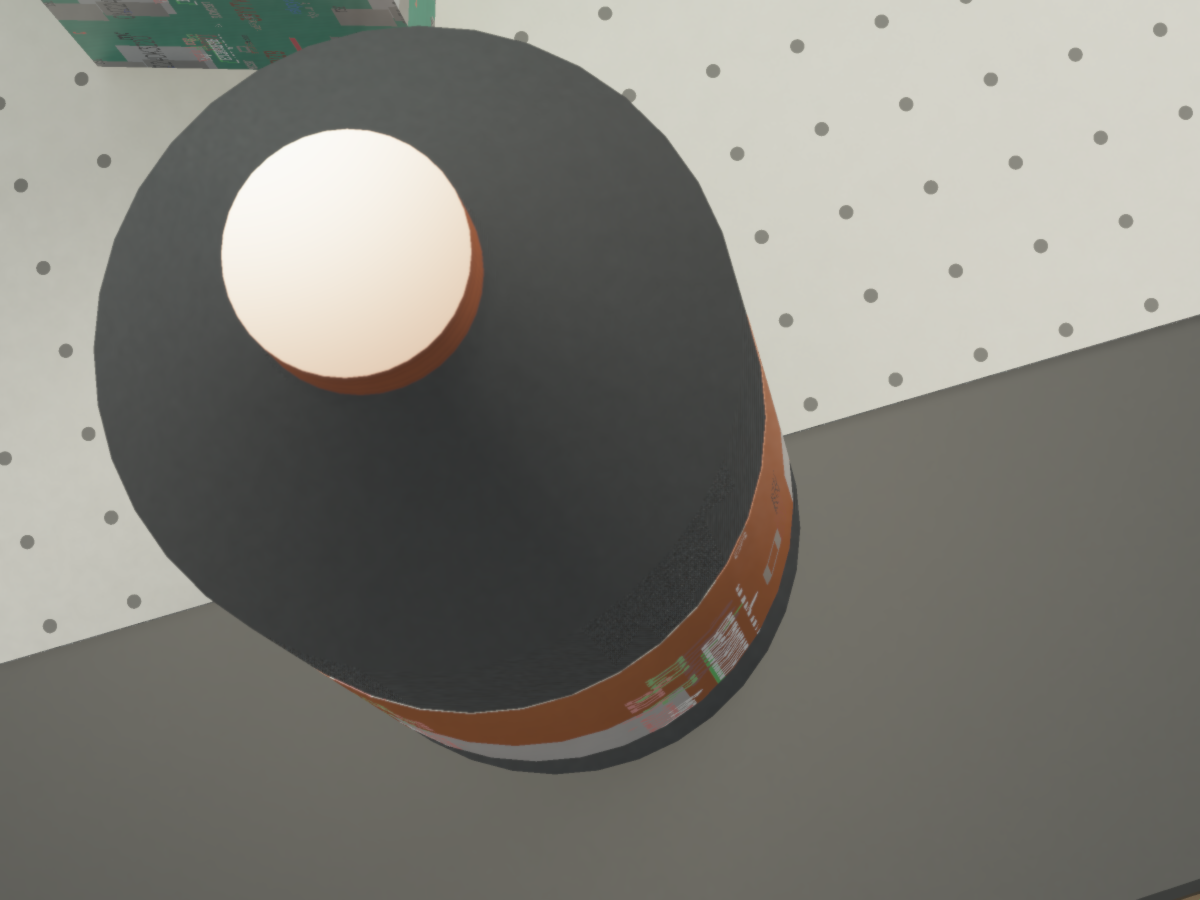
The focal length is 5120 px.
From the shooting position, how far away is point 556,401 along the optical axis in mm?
652

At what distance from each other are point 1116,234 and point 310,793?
6.94 inches

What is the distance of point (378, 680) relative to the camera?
0.708 metres

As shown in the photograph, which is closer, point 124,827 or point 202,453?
point 202,453

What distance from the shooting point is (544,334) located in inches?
25.43

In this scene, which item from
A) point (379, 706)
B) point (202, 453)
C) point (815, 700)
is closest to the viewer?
point (202, 453)

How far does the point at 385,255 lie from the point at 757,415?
0.137 meters

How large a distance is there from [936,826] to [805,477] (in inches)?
2.63

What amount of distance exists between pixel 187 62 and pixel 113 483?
7.8 cm

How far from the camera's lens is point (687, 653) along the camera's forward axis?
799 mm

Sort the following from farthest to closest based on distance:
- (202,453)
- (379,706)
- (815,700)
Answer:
(815,700) > (379,706) > (202,453)

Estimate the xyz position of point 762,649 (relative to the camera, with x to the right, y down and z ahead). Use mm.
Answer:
(29, 35, 904)

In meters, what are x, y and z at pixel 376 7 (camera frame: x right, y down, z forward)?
(-0.038, -0.076, 0.875)

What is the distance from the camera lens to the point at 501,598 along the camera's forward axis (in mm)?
673

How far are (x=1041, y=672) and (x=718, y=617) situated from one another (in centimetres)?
13.0

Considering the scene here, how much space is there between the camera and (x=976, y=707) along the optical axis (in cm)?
91.3

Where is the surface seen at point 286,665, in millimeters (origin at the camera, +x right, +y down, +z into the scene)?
(-56, 39, 923)

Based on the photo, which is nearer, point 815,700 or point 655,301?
point 655,301

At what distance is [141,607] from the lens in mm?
924

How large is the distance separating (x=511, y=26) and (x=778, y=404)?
0.085m

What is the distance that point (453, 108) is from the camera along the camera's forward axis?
2.174 feet

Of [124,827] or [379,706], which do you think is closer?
[379,706]

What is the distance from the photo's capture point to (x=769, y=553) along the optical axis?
82.9 centimetres
